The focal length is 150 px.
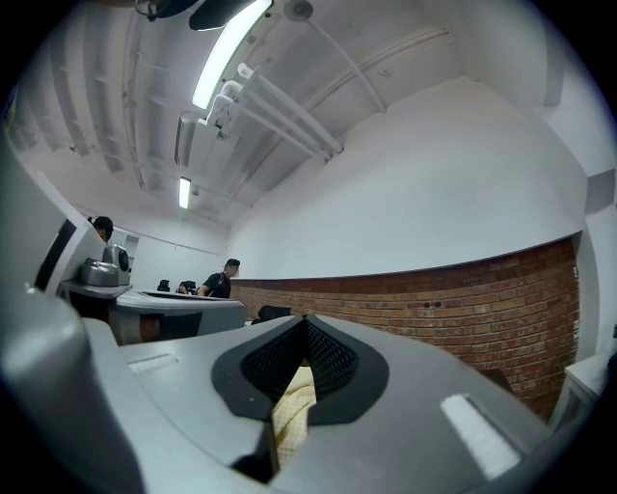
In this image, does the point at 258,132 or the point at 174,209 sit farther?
the point at 174,209

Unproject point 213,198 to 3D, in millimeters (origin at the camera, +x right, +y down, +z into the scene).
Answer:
(-2289, -1084, 3078)

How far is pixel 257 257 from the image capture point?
2381 millimetres

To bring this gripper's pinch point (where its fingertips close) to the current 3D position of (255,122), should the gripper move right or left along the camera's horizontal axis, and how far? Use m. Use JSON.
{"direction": "left", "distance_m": 0.695}

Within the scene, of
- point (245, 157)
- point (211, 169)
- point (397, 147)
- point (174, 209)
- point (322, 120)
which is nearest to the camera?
point (397, 147)

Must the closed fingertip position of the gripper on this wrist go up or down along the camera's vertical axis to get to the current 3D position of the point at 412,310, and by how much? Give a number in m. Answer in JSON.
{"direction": "down", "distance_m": 0.394}

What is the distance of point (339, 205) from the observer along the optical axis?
1.338 metres

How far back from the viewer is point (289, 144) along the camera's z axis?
1.770m

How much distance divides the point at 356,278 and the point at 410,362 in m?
1.187

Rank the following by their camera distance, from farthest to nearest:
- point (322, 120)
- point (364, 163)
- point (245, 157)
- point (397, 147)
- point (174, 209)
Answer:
point (174, 209)
point (245, 157)
point (322, 120)
point (364, 163)
point (397, 147)

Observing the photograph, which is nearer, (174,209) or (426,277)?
(426,277)

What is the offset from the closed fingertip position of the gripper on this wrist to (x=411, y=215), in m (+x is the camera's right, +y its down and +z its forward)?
(0.697, -0.237, 0.743)

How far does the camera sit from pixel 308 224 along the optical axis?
1.614m

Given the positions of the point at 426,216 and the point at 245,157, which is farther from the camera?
the point at 245,157

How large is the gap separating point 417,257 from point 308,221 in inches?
44.93

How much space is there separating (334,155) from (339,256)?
3.972ft

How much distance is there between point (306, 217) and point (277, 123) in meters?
1.265

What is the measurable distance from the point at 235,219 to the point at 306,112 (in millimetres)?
3685

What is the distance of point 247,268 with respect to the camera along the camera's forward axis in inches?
103.12

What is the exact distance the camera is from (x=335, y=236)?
1.286 metres

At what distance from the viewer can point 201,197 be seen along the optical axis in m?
3.012

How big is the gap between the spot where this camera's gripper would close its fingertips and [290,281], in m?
1.746

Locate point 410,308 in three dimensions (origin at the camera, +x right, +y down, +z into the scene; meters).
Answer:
(0.683, 0.437, 0.811)

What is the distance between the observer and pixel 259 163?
2.090 meters

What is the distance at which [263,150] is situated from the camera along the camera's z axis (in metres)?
2.025

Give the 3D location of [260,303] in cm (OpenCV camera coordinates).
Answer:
(-77.2, 98.2, 220.4)

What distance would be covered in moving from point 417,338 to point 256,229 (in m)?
2.749
